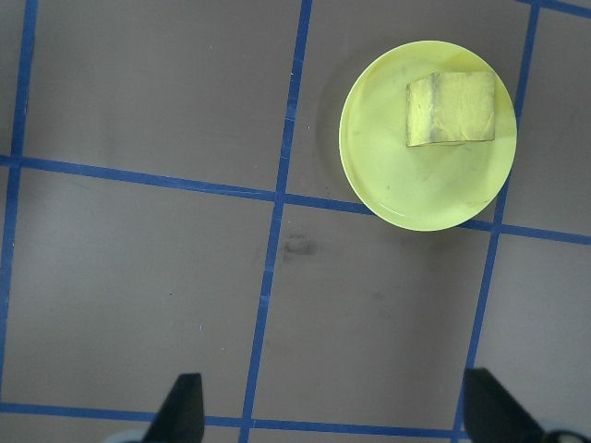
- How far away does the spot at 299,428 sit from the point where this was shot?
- I'd say 45.6 cm.
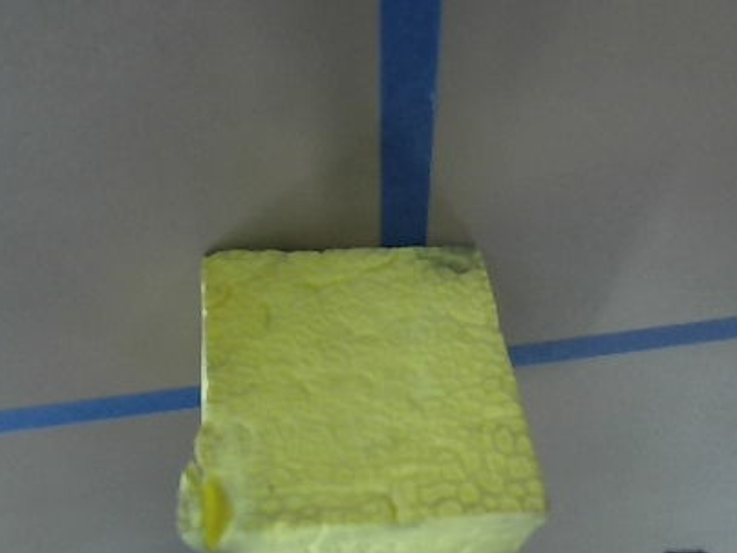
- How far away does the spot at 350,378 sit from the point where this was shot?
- I'd say 15.4 cm.
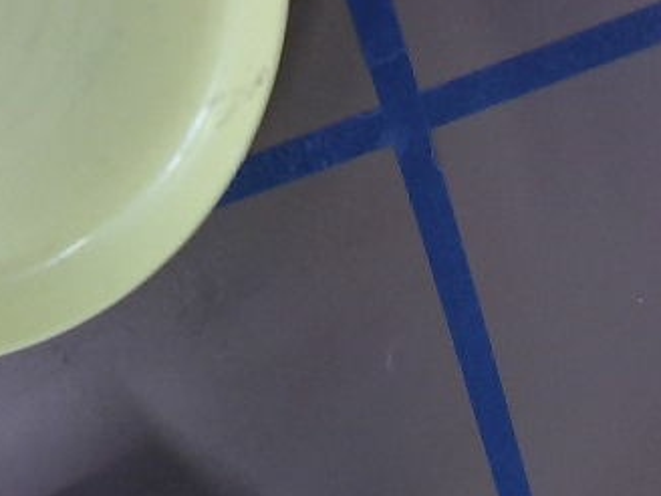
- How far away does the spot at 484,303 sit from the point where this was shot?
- I'd say 25.5 cm.
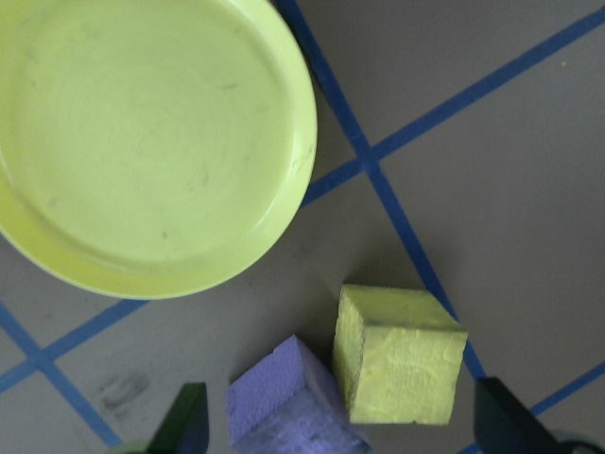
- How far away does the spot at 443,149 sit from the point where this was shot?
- I'd say 27.7 cm.
